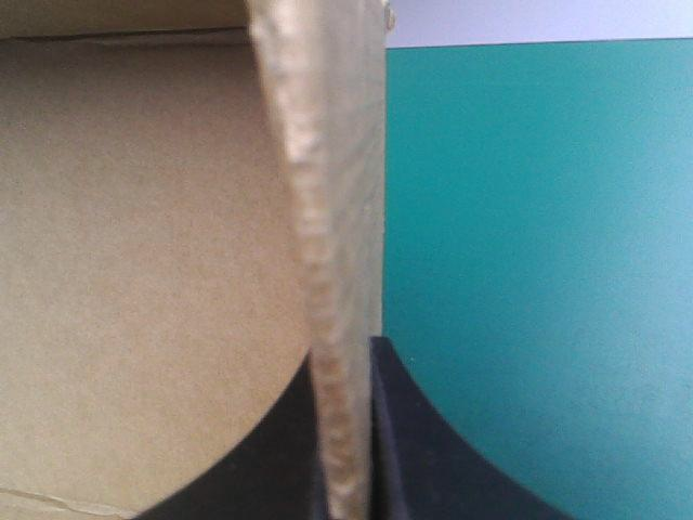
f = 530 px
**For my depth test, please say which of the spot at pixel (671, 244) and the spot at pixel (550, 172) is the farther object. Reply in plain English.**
The spot at pixel (550, 172), I'd say.

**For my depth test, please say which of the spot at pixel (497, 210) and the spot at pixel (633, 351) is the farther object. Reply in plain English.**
The spot at pixel (497, 210), I'd say.

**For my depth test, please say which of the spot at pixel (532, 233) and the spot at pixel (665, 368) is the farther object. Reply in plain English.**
The spot at pixel (532, 233), I'd say.

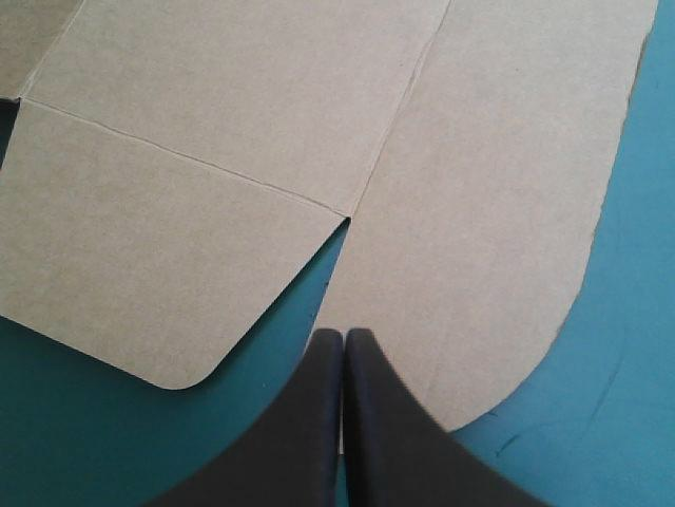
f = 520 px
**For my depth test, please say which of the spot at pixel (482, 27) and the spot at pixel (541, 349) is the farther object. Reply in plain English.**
The spot at pixel (482, 27), I'd say.

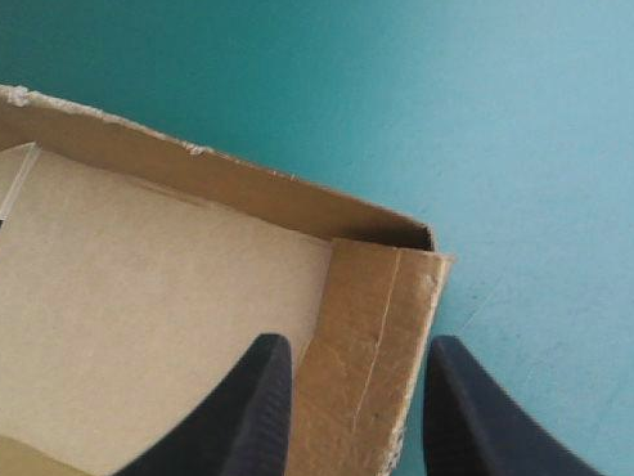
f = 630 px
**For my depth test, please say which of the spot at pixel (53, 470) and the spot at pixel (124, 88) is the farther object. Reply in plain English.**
The spot at pixel (124, 88), I'd say.

